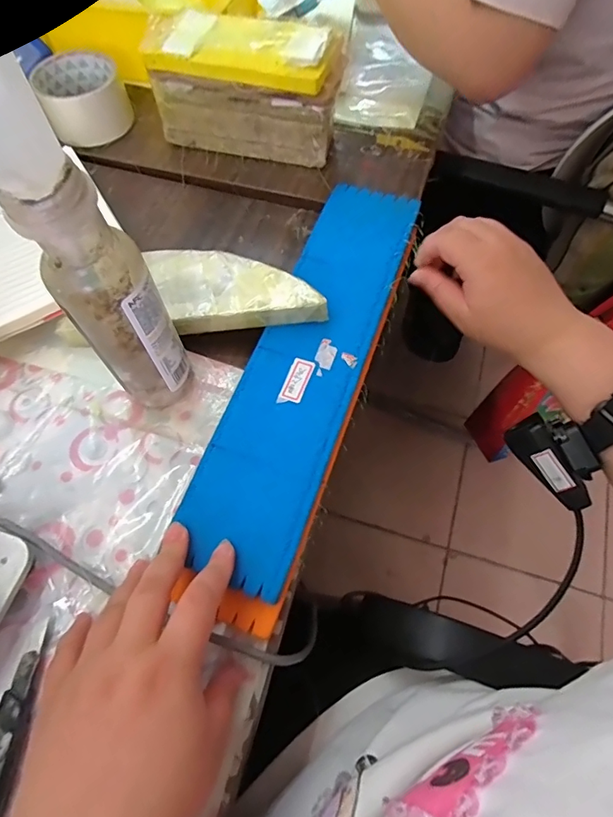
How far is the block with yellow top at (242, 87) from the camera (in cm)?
42.2
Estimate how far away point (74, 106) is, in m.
0.442
